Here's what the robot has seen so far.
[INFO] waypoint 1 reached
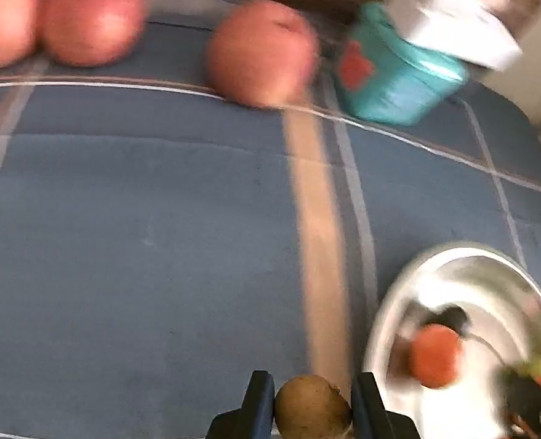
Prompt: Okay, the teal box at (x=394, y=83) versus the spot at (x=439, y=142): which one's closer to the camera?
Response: teal box at (x=394, y=83)

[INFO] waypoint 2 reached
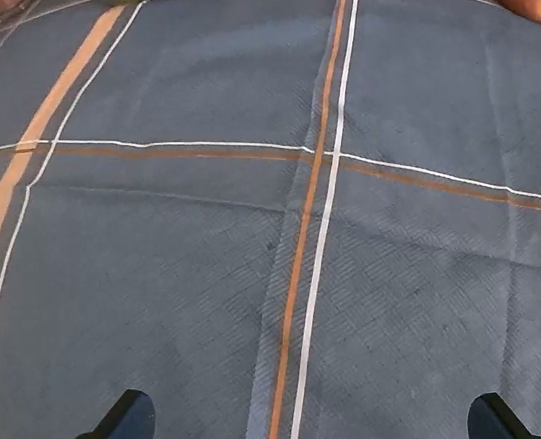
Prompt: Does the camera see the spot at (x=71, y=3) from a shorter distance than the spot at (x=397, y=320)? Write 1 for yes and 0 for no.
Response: 0

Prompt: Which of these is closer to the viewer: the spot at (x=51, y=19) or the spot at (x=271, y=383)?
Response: spot at (x=271, y=383)

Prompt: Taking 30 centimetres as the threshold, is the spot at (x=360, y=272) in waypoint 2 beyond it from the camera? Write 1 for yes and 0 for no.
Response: 0

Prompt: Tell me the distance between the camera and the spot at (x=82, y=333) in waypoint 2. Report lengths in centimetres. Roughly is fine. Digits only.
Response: 18

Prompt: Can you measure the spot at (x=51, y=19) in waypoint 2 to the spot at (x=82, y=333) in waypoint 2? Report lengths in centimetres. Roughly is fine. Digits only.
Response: 39

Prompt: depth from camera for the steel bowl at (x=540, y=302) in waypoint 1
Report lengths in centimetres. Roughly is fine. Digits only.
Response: 26

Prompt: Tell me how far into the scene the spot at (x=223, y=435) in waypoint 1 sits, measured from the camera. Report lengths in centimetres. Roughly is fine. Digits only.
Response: 8

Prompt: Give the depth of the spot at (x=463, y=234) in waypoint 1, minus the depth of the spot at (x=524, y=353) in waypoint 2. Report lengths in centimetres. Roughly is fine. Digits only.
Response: 14

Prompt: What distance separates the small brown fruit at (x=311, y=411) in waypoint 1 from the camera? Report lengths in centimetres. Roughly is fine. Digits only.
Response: 10

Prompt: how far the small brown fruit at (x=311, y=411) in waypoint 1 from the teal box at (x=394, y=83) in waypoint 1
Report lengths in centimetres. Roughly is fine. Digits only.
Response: 25

